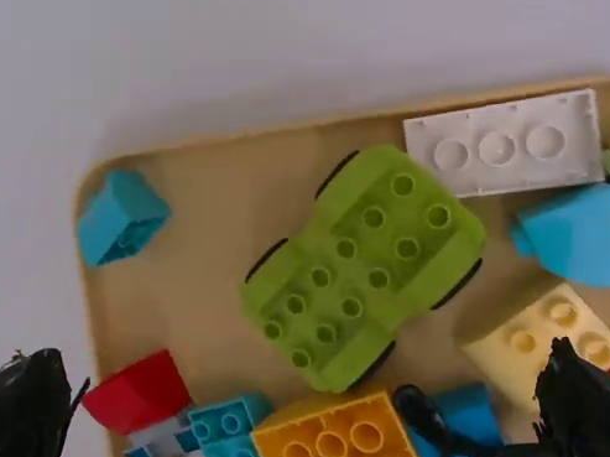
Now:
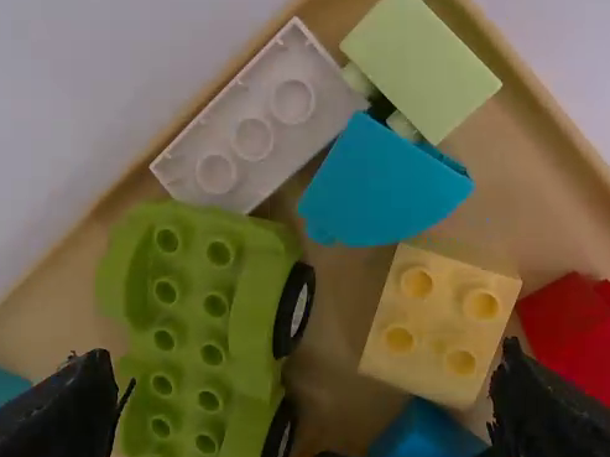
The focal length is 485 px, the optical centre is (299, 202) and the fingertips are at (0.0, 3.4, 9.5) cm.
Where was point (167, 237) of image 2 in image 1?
[403, 182]
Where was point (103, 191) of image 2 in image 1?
[349, 117]
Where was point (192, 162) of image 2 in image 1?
[435, 136]
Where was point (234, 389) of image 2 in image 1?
[368, 310]
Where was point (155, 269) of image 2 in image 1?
[376, 198]
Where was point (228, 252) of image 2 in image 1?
[446, 220]
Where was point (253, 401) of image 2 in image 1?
[378, 326]
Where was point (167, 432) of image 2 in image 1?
[298, 311]
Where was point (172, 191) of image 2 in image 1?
[409, 147]
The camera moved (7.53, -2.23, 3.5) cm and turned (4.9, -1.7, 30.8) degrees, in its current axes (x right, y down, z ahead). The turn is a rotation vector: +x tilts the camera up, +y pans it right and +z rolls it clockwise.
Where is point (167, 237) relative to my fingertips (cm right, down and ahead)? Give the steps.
In image 1: (403, 182)
Lens distortion: small
With the camera's turn undone = (403, 182) rotated by (-4.9, 1.7, -30.8) degrees = (403, 167)
Shift in x = 403 − 167 = 236 px
Pixels from centre = 403 − 299 = 104 px
Depth = (focal length × move right − pixels from centre × move ahead) ÷ shift = (485 × 7.53 − 104 × 3.5) ÷ 236 = (3652.05 − 364) ÷ 236 = 3288.05 ÷ 236 = 13.9 cm
Right of the camera = (x − centre x) × depth ÷ focal length = (167 − 299) × 13.9 ÷ 485 = -3.8 cm
Down from the camera = (y − centre y) × depth ÷ focal length = (237 − 202) × 13.9 ÷ 485 = 1.0 cm
Offset = (right, down, depth) − fingertips = (-3.8, 1.0, 13.9) − (0.0, 3.4, 9.5) = (-3.8, -2.4, 4.4) cm
Between the fingers? no
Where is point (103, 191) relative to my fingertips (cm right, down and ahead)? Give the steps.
In image 1: (349, 117)
Lens distortion: small
With the camera's turn undone = (349, 117) rotated by (-4.9, 1.7, -30.8) degrees = (323, 140)
Shift in x = 323 − 103 = 220 px
Pixels from centre = 323 − 299 = 24 px
Depth = (focal length × move right − pixels from centre × move ahead) ÷ shift = (485 × 7.53 − 24 × 3.5) ÷ 220 = (3652.05 − 84) ÷ 220 = 3568.05 ÷ 220 = 16.2 cm
Right of the camera = (x − centre x) × depth ÷ focal length = (103 − 299) × 16.2 ÷ 485 = -6.5 cm
Down from the camera = (y − centre y) × depth ÷ focal length = (191 − 202) × 16.2 ÷ 485 = -0.4 cm
Offset = (right, down, depth) − fingertips = (-6.5, -0.4, 16.2) − (0.0, 3.4, 9.5) = (-6.5, -3.8, 6.7) cm
Between the fingers? no
